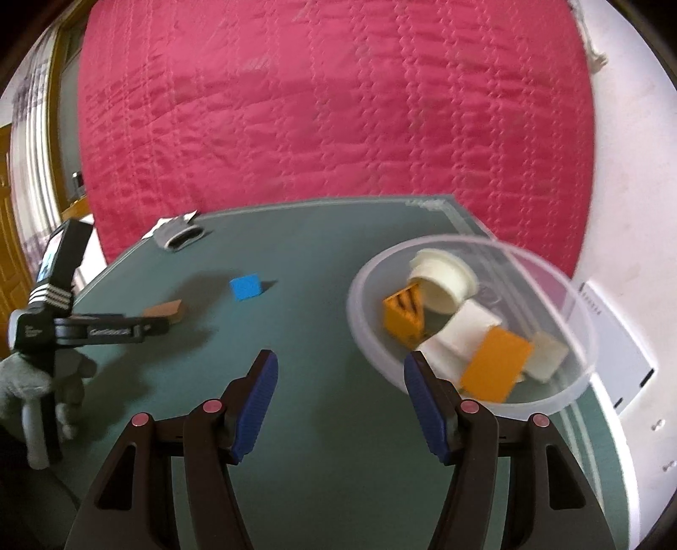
(1) What is the depth value of the orange striped block near (404, 315)?
Solution: 7.3 inches
(2) Work out how far the plain orange block near (495, 364) is from the camera's viewpoint.
Solution: 4.7 inches
(3) Which is the more distant of the surface at (508, 148) and the cream-coloured spool near (444, 279)?
Solution: The surface at (508, 148)
(4) Please report the distance between the lens and the surface at (297, 435).
Solution: 5.8 inches
(5) Between the surface at (453, 86) and the surface at (477, 249), which is at greater depth?
Solution: The surface at (453, 86)
(6) Work out how far the surface at (286, 163) is from the camera's viewpoint.
Solution: 21.4 inches
(7) What's farther from the viewpoint: the surface at (513, 360) or the surface at (298, 90)?
Solution: The surface at (298, 90)
(8) Straight-line distance, the orange striped block near (404, 315) to the cream-coloured spool near (444, 279)?
Solution: 1.7 inches
